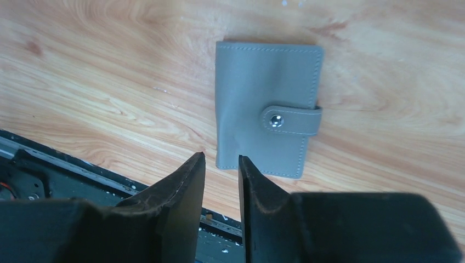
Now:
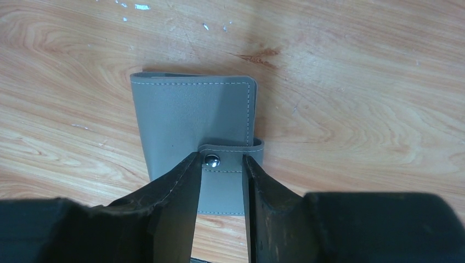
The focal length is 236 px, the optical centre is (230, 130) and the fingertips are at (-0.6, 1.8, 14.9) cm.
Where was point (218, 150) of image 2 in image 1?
[282, 110]
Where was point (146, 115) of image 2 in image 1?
[225, 77]
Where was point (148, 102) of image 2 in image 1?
[229, 65]
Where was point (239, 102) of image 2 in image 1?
[307, 69]
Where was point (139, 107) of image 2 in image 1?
[220, 69]
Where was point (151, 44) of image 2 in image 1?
[234, 17]
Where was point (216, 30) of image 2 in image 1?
[293, 5]
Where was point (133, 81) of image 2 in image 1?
[219, 45]
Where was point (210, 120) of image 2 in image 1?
[279, 84]
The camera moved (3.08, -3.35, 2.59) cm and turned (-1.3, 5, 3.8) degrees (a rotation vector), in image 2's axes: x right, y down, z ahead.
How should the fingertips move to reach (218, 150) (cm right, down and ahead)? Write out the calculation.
Match in image 1: (282, 110)
Lens distortion: small
With the camera's turn undone = (282, 110) rotated by (1.3, -5, -3.8) degrees = (259, 102)
Shift in y = 102 - 150 = -48 px
Pixels from centre = 102 - 130 = -28 px
Depth = (focal length * move down - pixels from centre * move ahead) / shift = (236 * (-3.35) - (-28) * 2.59) / (-48) = (-790.6 - (-72.52)) / (-48) = -718.08 / (-48) = 15.0 cm
Right of the camera = (x - centre x) * depth / focal length = (218 - 230) * 15.0 / 236 = -0.8 cm
Down from the camera = (y - centre y) * depth / focal length = (150 - 130) * 15.0 / 236 = 1.3 cm
From the fingertips = (right, down, depth) - fingertips = (-0.8, 1.3, 15.0) - (-0.6, 1.8, 14.9) = (-0.2, -0.5, 0.1) cm
Would closing now pinch that exact spot? yes
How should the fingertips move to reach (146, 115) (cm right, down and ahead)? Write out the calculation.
Match in image 1: (225, 77)
Lens distortion: small
With the camera's turn undone = (225, 77) rotated by (1.3, -5, -3.8) degrees = (201, 72)
Shift in x = 201 - 146 = 55 px
Pixels from centre = 201 - 230 = -29 px
Depth = (focal length * move right - pixels from centre * move ahead) / shift = (236 * 3.08 - (-29) * 2.59) / 55 = (726.88 - (-75.11)) / 55 = 801.99 / 55 = 14.6 cm
Right of the camera = (x - centre x) * depth / focal length = (146 - 230) * 14.6 / 236 = -5.2 cm
Down from the camera = (y - centre y) * depth / focal length = (115 - 130) * 14.6 / 236 = -0.9 cm
From the fingertips = (right, down, depth) - fingertips = (-5.2, -0.9, 14.6) - (-0.6, 1.8, 14.9) = (-4.6, -2.7, -0.3) cm
Would closing now pinch that exact spot? no
